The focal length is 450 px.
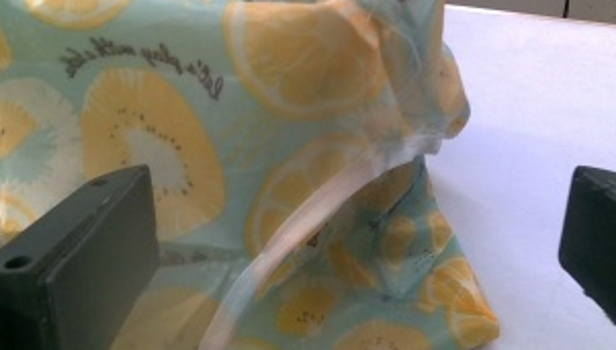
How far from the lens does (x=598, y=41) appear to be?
0.401 meters

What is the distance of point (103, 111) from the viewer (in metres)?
0.125

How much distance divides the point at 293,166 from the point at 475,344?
128 mm

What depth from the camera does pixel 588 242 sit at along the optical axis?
0.087 m

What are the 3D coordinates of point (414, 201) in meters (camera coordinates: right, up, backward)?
(0.055, -0.014, -0.231)

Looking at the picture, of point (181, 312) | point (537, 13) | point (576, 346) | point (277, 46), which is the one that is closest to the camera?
point (277, 46)

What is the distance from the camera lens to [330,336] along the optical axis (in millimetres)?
203

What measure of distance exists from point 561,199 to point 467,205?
5.3 cm

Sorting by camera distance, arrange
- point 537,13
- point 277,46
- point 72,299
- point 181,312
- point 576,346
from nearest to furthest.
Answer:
point 72,299 → point 277,46 → point 181,312 → point 576,346 → point 537,13

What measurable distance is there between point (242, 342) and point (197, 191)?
0.300 ft

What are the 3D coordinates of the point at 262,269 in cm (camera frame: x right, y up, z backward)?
(-1.3, -2.7, -13.1)

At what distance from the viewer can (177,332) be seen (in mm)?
132

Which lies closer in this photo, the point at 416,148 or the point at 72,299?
the point at 72,299

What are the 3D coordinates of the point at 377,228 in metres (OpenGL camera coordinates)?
(0.035, -0.027, -0.226)

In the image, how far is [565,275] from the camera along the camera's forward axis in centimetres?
22.1

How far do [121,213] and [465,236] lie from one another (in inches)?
8.42

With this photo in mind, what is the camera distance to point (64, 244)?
6.5 cm

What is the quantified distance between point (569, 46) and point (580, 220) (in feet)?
1.282

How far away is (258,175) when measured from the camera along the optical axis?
12.7cm

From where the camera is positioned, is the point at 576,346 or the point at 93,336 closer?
the point at 93,336

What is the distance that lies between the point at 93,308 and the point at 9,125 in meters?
0.091

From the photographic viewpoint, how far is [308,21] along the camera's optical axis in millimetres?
107
